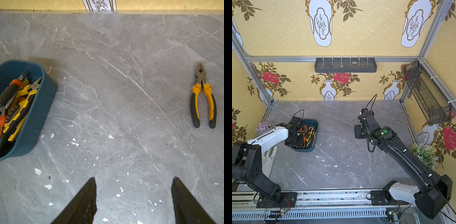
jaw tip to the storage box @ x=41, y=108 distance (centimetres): 35
